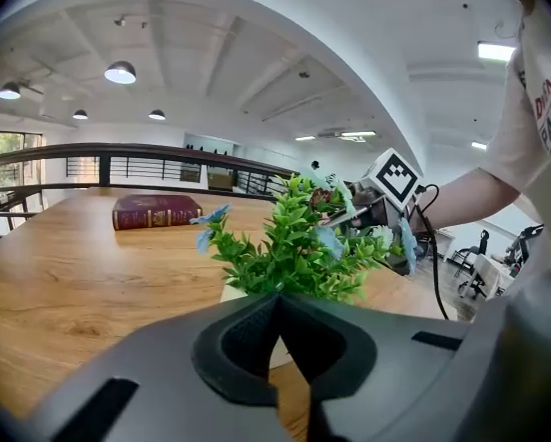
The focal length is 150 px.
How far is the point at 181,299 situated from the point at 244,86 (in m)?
4.952

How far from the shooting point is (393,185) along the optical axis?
16.0 cm

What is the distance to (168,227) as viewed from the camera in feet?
1.080

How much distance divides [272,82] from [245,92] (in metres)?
1.099

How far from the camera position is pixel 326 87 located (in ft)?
8.459

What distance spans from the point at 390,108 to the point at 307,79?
2112 millimetres

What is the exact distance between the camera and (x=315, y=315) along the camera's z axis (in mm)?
71

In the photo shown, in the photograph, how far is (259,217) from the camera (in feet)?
1.931

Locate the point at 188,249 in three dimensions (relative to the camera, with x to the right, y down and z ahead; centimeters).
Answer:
(-17.3, 5.7, 27.4)

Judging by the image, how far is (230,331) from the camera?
2.31 inches

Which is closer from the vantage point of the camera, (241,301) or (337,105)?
(241,301)

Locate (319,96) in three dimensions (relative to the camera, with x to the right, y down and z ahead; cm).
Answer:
(107.3, -303.9, 296.6)

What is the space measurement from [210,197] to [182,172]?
17.372 feet

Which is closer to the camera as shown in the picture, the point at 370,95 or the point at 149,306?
the point at 149,306

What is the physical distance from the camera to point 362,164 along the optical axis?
4373 mm

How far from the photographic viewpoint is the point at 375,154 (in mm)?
4052

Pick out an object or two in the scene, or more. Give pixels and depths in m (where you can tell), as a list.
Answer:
- dark red book (156, 211): 0.305 m
- potted plant (296, 252)

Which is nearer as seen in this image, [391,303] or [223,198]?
[391,303]
